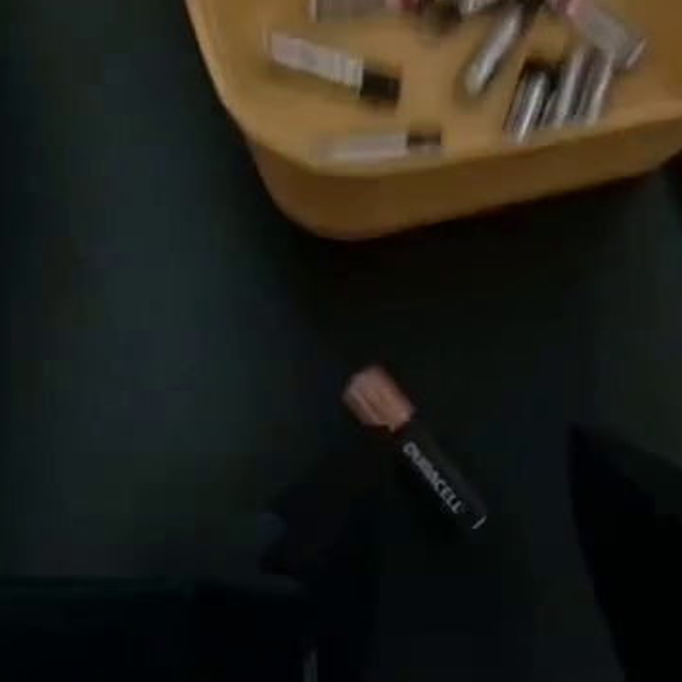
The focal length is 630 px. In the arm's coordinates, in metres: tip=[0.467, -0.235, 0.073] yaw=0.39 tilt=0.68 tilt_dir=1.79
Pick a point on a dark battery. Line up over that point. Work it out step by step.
Dark battery: at (416, 454)
Spot straight below the gripper: (418, 482)
Error right in the picture ≈ 0.000 m
Error up in the picture ≈ 0.007 m
Picture right, in the arm's axes = (cos(yaw), sin(yaw)) = (cos(0.39), sin(0.39)) = (0.925, 0.380)
Picture up, in the arm's axes = (-sin(yaw), cos(yaw)) = (-0.380, 0.925)
Move = error right × picture right + error up × picture up = 0.000 × (0.925, 0.380) + 0.007 × (-0.380, 0.925) = (-0.003, 0.006) m
Goal = tip + move = (0.467, -0.235) + (-0.003, 0.006) = (0.464, -0.229) m
Length of the move = √((-0.003)² + 0.006²) = 0.007 m
Lined up before moving (within 0.02 m)? 0.007 < 0.02, so yes
